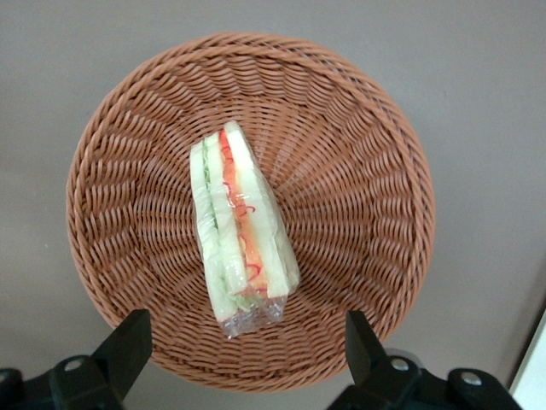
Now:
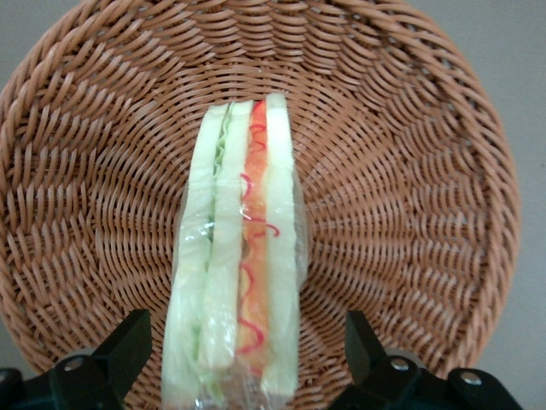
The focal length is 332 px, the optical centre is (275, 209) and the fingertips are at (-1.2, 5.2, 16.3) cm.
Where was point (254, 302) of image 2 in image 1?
[250, 252]
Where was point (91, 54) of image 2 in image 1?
[123, 119]
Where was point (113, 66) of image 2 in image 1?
[139, 124]
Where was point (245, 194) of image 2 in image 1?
[228, 193]
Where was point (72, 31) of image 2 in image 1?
[111, 108]
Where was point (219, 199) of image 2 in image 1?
[214, 202]
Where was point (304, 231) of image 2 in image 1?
[272, 204]
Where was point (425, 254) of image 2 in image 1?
[381, 230]
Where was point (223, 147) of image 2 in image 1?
[207, 170]
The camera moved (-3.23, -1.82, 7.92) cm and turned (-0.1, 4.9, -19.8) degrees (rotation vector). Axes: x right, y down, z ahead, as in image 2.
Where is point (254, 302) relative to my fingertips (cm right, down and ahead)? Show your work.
Match in image 1: (250, 252)
Lens distortion: small
Without the rotation = (250, 252) rotated by (0.1, -4.9, 19.8) degrees = (209, 236)
Disparity in y = 236 - 302 = -66 px
Pixels from centre = 236 - 209 = 27 px
Depth = (focal length * move down - pixels from centre * move ahead) / disparity = (332 * (-1.82) - 27 * 7.92) / (-66) = (-604.24 - 213.84) / (-66) = -818.08 / (-66) = 12.4 cm
Right of the camera = (x - centre x) * depth / focal length = (254 - 275) * 12.4 / 332 = -0.8 cm
Down from the camera = (y - centre y) * depth / focal length = (302 - 209) * 12.4 / 332 = 3.5 cm
Offset = (right, down, depth) - fingertips = (-0.8, 3.5, 12.4) - (-1.2, 5.2, 16.3) = (0.4, -1.7, -3.9) cm
Between the fingers? no
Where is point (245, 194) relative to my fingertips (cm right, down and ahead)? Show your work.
Match in image 1: (228, 193)
Lens distortion: small
Without the rotation = (228, 193) rotated by (0.1, -4.9, 19.8) degrees = (208, 172)
Disparity in x = 208 - 245 = -37 px
Pixels from centre = 208 - 275 = -67 px
Depth = (focal length * move right - pixels from centre * move ahead) / disparity = (332 * (-3.23) - (-67) * 7.92) / (-37) = (-1072.36 - (-530.64)) / (-37) = -541.72 / (-37) = 14.6 cm
Right of the camera = (x - centre x) * depth / focal length = (245 - 275) * 14.6 / 332 = -1.3 cm
Down from the camera = (y - centre y) * depth / focal length = (194 - 209) * 14.6 / 332 = -0.7 cm
Offset = (right, down, depth) - fingertips = (-1.3, -0.7, 14.6) - (-1.2, 5.2, 16.3) = (-0.1, -5.9, -1.7) cm
Between the fingers? no
